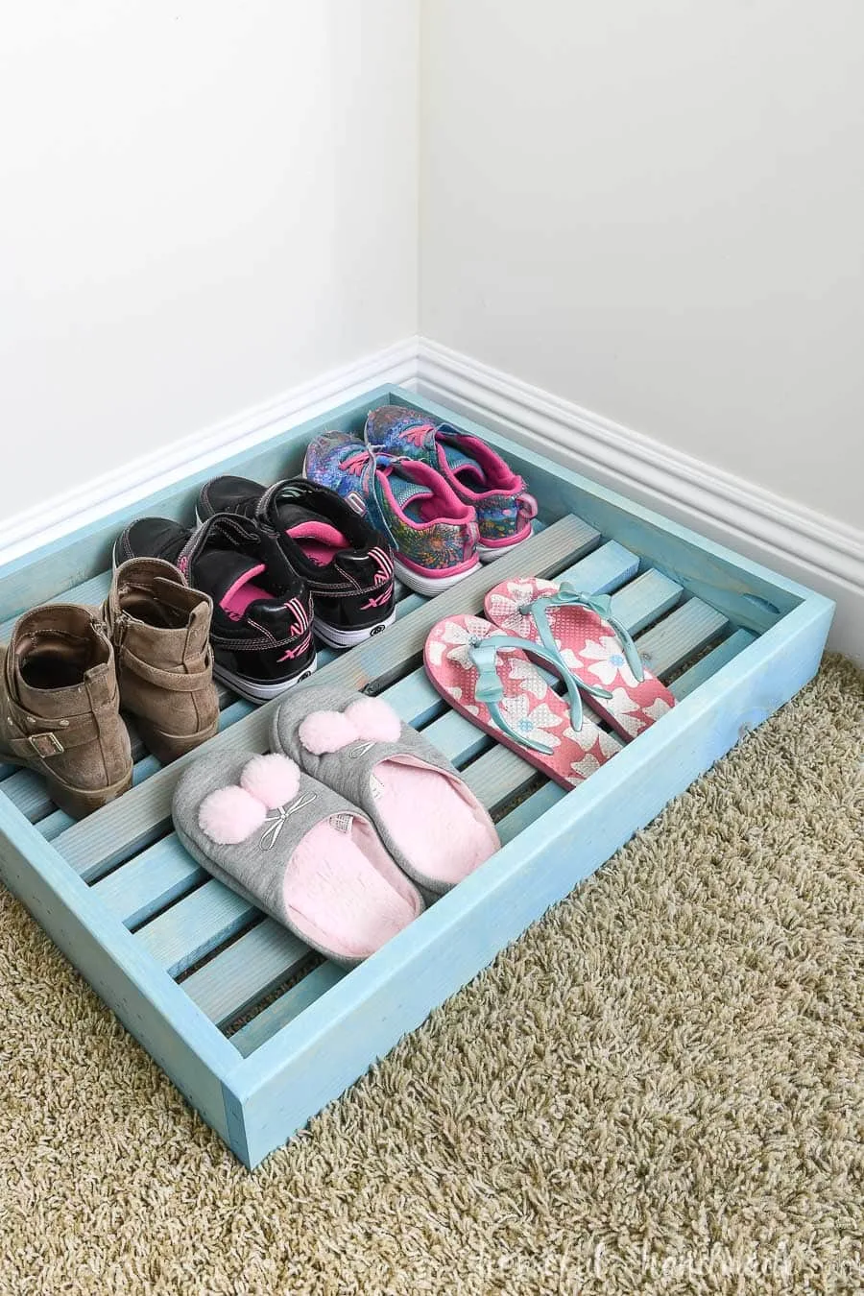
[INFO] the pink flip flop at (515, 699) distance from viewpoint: 133 cm
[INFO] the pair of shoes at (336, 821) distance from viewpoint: 120 cm
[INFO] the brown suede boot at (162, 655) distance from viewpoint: 120 cm
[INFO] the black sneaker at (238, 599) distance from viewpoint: 133 cm
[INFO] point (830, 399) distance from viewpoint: 134 cm
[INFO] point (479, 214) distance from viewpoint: 152 cm
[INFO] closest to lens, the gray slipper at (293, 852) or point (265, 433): The gray slipper at (293, 852)
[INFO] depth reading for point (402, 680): 134 cm
